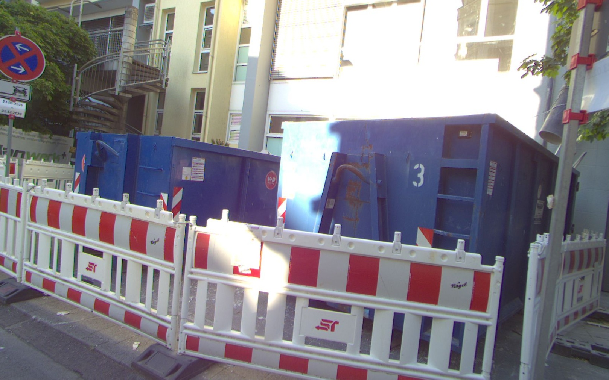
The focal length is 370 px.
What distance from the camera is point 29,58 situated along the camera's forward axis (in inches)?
201

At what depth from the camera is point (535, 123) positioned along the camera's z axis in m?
7.98

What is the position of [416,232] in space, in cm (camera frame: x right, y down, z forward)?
(100, 37, 338)

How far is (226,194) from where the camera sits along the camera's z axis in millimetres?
5233

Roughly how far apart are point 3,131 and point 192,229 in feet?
26.5

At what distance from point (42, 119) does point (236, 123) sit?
6608mm

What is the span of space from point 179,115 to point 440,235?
448 inches

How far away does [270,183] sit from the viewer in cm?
601

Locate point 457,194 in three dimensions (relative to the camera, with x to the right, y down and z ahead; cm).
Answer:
(135, 4, 333)

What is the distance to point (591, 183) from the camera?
7.54 metres

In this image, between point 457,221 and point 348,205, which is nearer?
point 457,221

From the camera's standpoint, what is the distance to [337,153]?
402cm

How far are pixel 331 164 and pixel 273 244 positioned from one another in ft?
9.54

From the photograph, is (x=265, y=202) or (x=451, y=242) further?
(x=265, y=202)

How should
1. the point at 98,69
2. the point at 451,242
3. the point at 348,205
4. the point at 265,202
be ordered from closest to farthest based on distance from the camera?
1. the point at 451,242
2. the point at 348,205
3. the point at 265,202
4. the point at 98,69

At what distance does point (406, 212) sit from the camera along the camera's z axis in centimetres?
348

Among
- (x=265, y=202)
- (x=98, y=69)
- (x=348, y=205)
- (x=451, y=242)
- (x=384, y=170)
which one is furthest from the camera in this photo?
(x=98, y=69)

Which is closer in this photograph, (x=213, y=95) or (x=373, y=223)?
(x=373, y=223)

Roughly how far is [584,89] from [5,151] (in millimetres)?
12178

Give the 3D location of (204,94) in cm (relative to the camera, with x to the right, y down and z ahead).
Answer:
(-361, -333, 1331)

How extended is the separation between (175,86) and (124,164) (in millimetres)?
9196

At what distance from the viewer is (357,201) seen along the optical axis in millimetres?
3823

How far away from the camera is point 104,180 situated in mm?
5223
